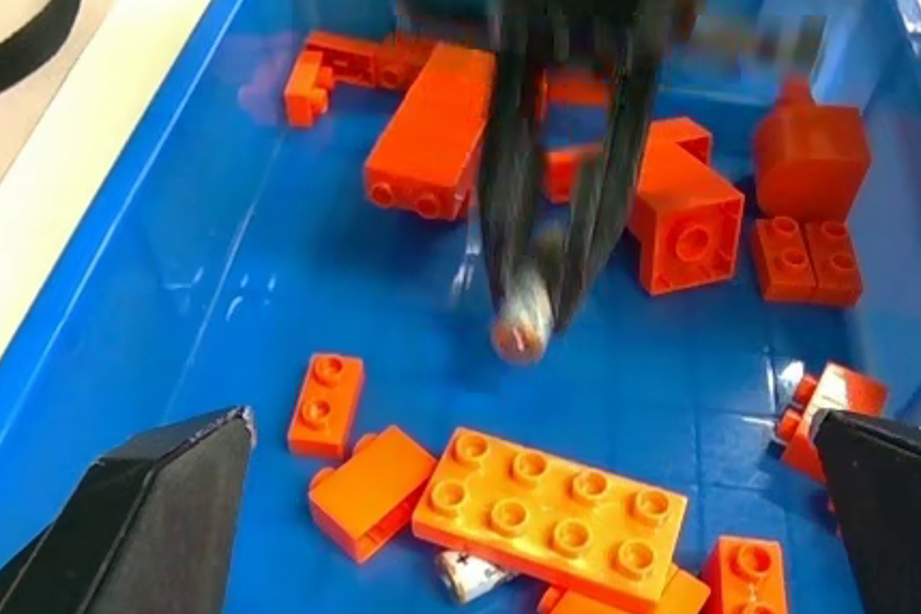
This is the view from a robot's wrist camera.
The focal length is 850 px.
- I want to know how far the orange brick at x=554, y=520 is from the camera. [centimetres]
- 19.4 cm.
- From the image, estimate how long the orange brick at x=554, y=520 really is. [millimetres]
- 56 mm.
